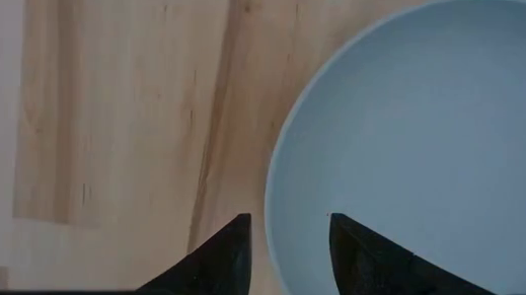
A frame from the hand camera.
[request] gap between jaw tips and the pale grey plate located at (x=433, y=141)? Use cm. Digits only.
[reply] 12.1
